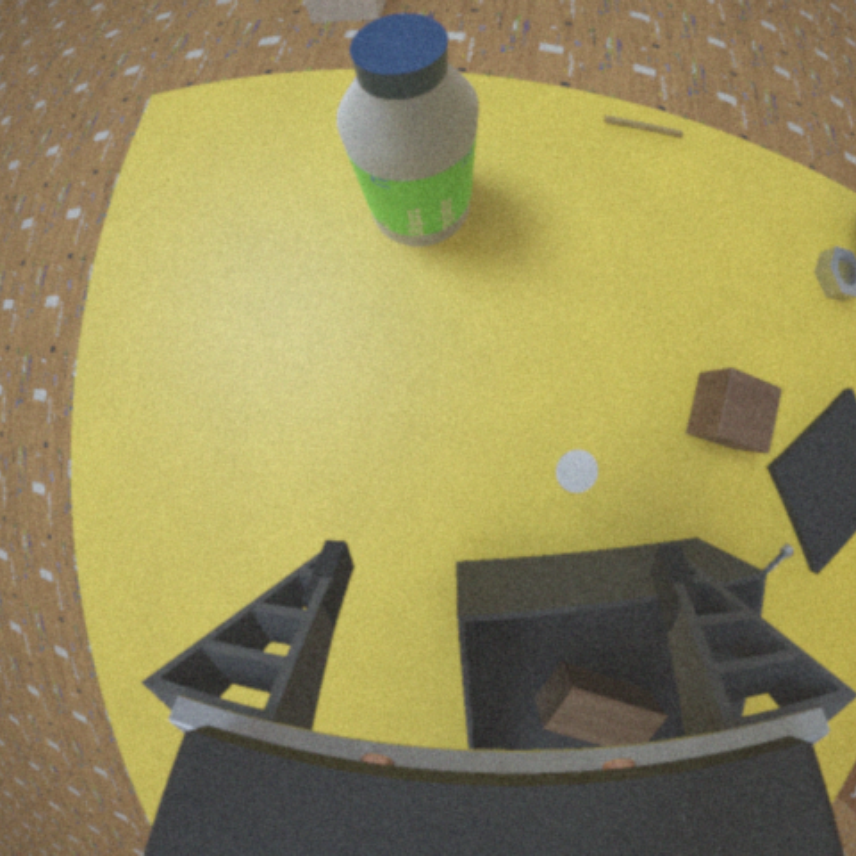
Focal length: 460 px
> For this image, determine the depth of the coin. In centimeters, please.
Approximately 22.7cm.
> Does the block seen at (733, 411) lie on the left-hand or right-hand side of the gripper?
Right.
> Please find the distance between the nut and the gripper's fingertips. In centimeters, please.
Approximately 27.9cm.
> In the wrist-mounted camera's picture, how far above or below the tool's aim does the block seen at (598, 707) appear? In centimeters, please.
14.6cm down.
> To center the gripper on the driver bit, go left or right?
Right.
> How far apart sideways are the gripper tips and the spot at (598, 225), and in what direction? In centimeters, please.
5.0cm to the right.
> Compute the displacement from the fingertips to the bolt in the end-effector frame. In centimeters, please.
17.2cm to the right; 10.9cm down; 9.0cm forward.
